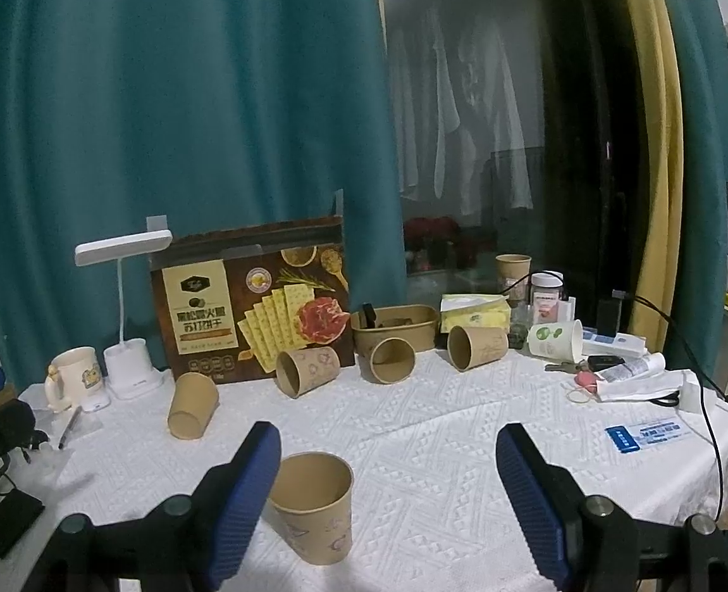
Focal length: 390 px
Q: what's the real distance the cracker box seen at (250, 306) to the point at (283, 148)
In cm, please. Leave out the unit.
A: 31
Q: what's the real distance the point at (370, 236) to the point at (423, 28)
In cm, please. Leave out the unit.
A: 86
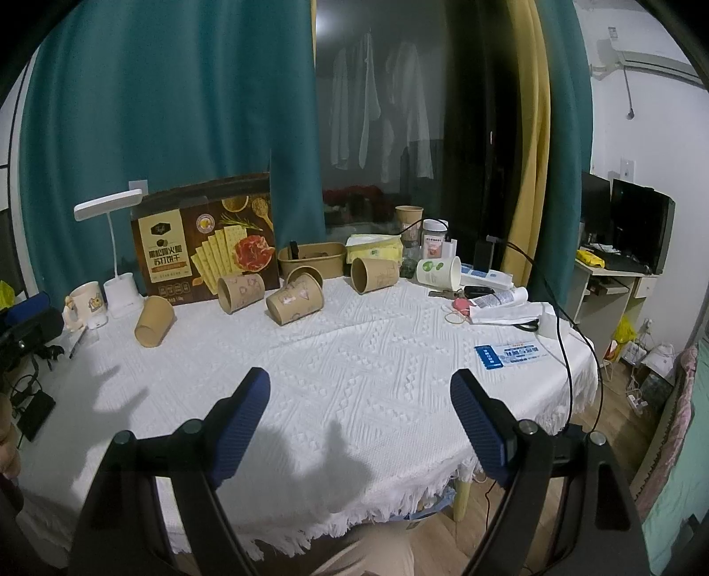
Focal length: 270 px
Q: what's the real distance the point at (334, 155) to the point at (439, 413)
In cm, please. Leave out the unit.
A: 91
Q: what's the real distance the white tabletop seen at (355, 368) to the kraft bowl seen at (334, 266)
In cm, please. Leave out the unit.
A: 32
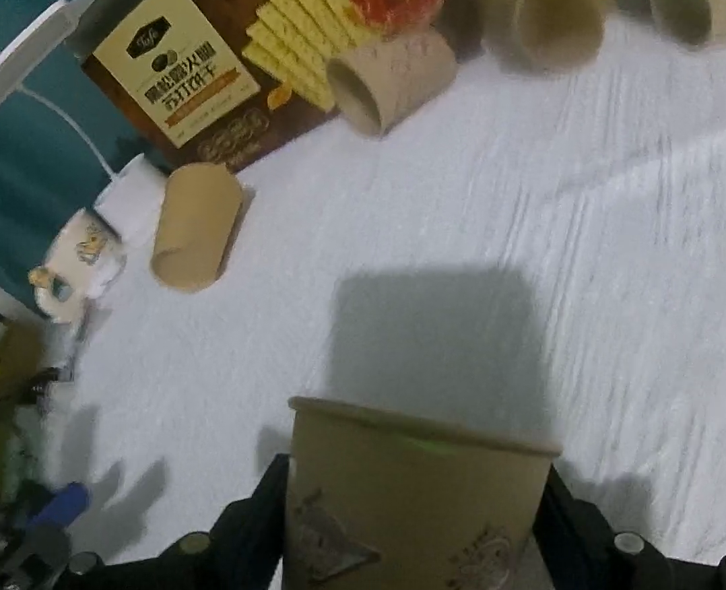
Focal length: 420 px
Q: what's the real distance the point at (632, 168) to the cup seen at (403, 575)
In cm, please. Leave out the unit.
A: 21
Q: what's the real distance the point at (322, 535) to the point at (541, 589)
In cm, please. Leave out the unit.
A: 8
